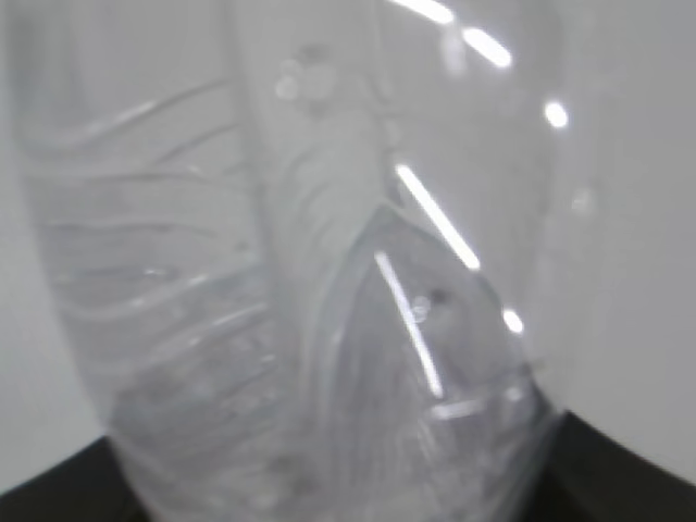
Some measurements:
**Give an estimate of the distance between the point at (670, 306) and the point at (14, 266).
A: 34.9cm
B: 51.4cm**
A

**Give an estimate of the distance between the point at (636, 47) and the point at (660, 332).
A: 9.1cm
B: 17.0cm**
B

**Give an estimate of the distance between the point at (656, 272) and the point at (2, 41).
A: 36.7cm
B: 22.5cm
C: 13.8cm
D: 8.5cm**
A

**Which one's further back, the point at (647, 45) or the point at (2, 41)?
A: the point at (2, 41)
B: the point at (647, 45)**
B

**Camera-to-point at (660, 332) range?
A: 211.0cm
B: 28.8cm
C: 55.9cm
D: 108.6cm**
B

